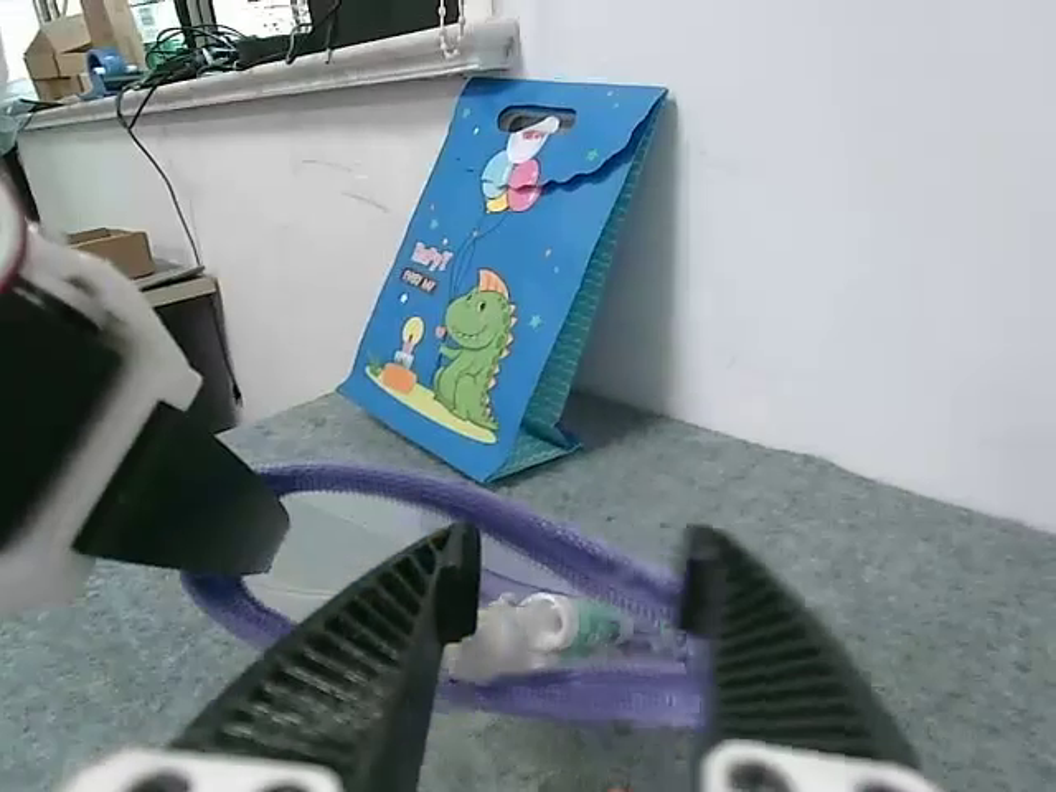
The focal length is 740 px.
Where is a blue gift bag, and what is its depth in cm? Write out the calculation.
Position in the image: (494, 263)
Edges: (445, 461), (545, 82)
Apparent span = √((545 - 445)² + (461 - 82)²) = 392 px
Real span ≈ 26.9 cm
Distance = focal length · real span / apparent span = 740 · 26.9 / 392 = 50.8 cm
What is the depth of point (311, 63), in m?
0.69
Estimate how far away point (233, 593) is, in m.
0.15
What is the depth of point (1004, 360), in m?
0.37
